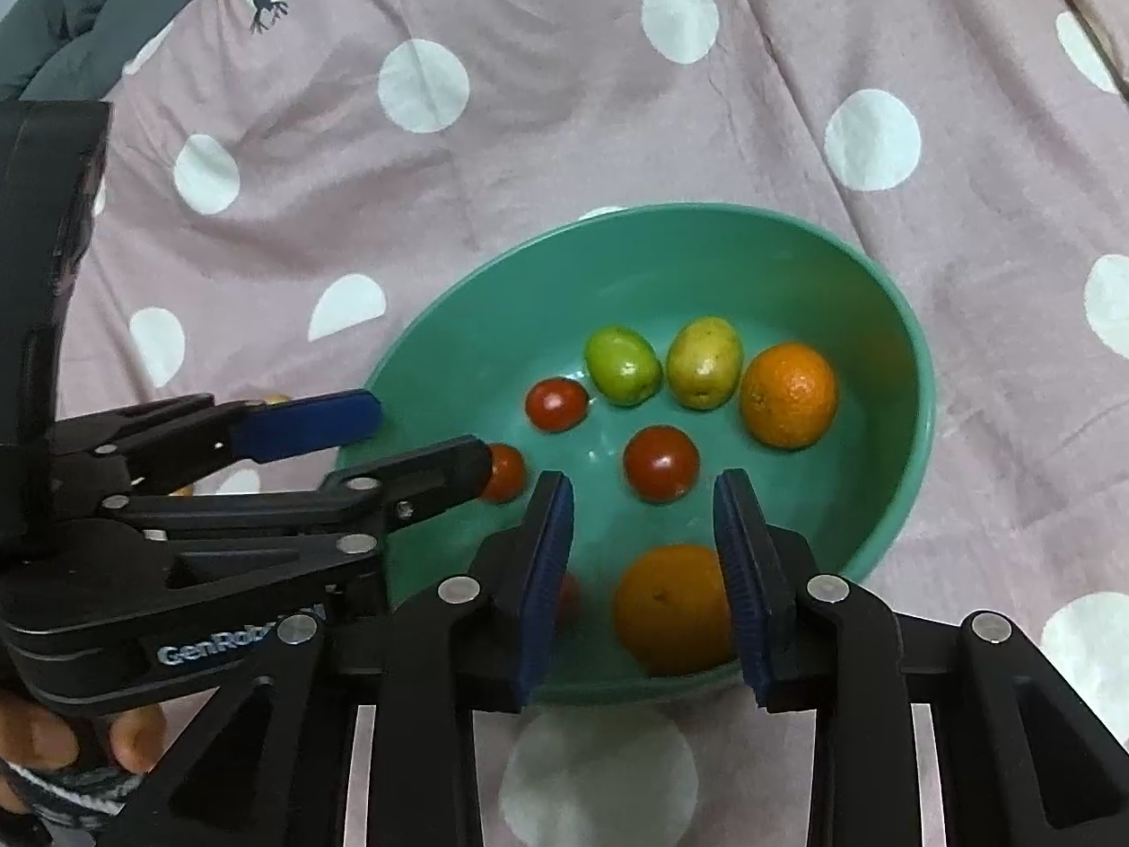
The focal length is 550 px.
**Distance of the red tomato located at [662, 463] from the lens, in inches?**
8.3 inches

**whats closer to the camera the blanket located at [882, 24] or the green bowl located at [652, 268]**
The green bowl

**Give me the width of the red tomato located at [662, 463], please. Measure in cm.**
3.0 centimetres

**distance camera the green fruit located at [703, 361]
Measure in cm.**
24.0 centimetres

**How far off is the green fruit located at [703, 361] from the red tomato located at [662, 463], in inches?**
2.0 inches

